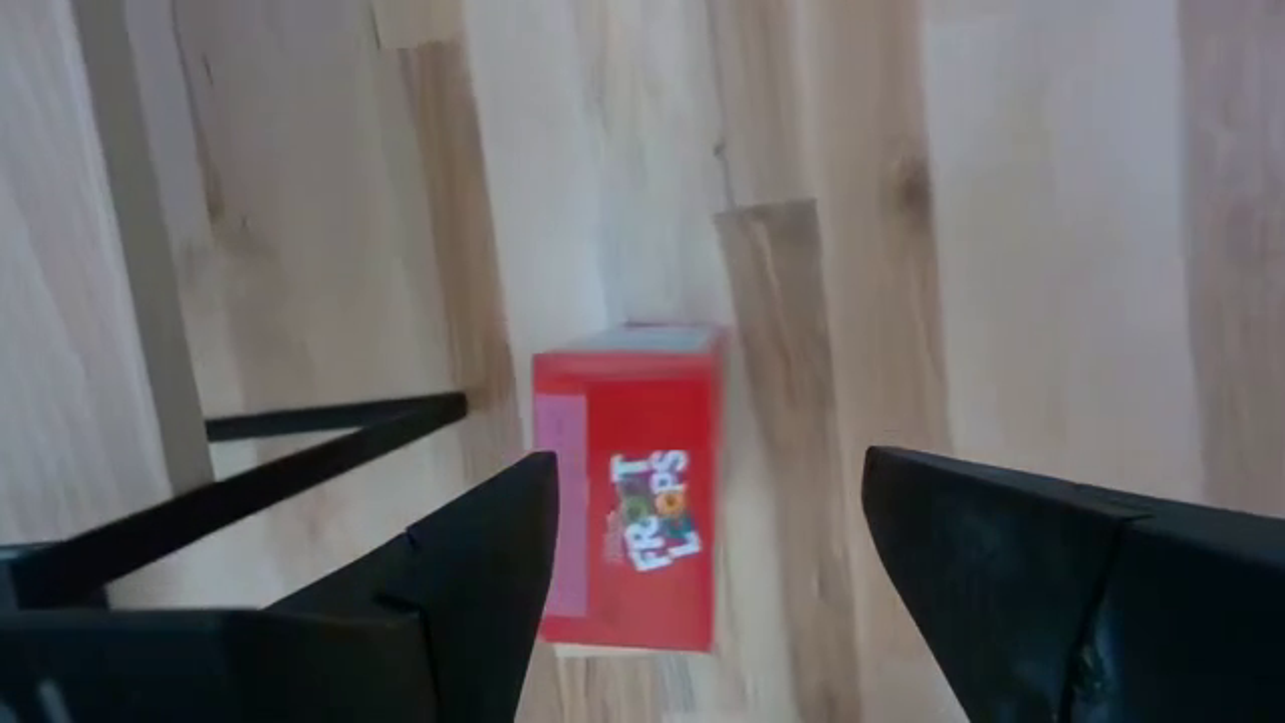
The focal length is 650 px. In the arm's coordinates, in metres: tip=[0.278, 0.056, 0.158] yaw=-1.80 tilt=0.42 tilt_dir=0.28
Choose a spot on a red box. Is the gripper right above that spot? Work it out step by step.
Red box: pixel (627, 384)
Going straight down, the gripper lands at: (731, 453)
Offset right in the image: about -0.023 m
Offset up in the image: about 0.015 m
Image right, in the arm's axes = (cos(yaw), sin(yaw)) = (cos(-1.80), sin(-1.80)) = (-0.227, -0.974)
Image up, in the arm's axes = (-sin(yaw), cos(yaw)) = (0.974, -0.227)
Move = offset right * image right + offset up * image up = -0.023 * (-0.227, -0.974) + 0.015 * (0.974, -0.227) = (0.020, 0.019) m
Target = tip + move = (0.278, 0.056) + (0.020, 0.019) = (0.298, 0.075) m
Length of the move = sqrt(0.020^2 + 0.019^2) = 0.028 m
Lined up (within 0.02 m)? 0.028 >= 0.02, so no
